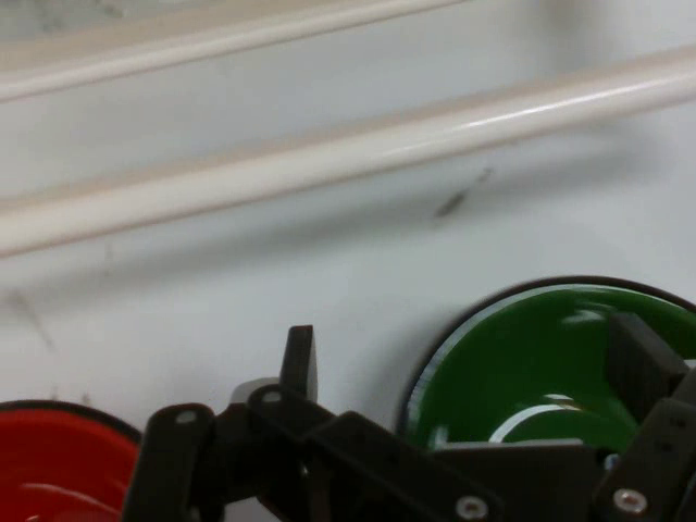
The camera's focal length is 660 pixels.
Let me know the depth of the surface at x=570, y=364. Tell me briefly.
About 28.3 cm from the camera.
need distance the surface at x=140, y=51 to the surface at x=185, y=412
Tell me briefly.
Somewhere around 28.4 cm.
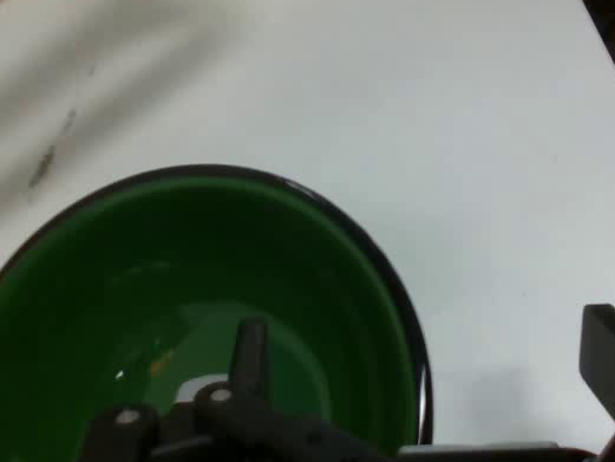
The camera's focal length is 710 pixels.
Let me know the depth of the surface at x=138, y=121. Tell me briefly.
About 33.4 cm from the camera.
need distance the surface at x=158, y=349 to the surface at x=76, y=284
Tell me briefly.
Somewhere around 4.2 cm.
